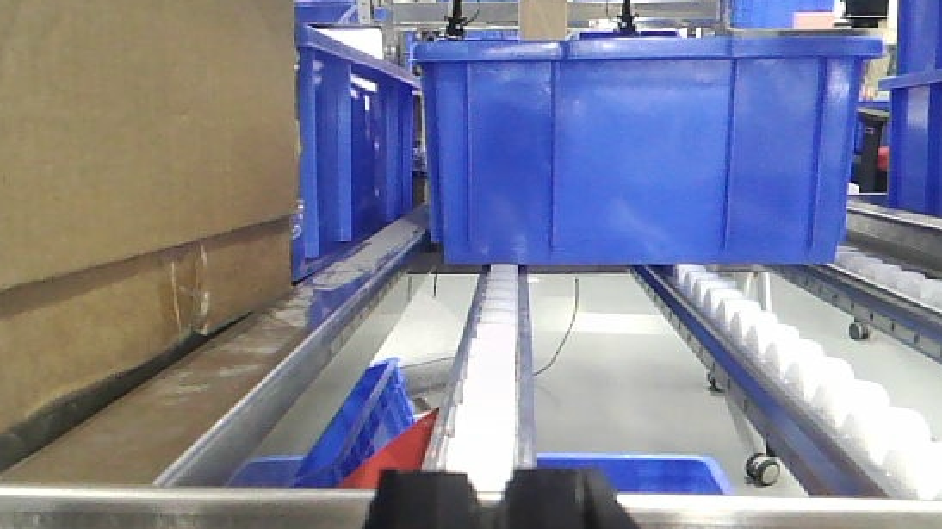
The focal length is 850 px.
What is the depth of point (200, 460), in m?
0.269
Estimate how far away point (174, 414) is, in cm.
29.5
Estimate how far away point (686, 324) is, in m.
0.652
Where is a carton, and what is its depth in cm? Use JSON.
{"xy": [95, 133], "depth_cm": 30.8}
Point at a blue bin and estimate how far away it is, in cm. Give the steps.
Location: (648, 143)
Edge pixels: (427, 149), (851, 149)
Size in the image = 851 - 427 = 424 px
Actual size ≈ 33.0 cm
Depth = focal length * actual size / size in the image = 850 * 33.0 / 424 = 66.2 cm
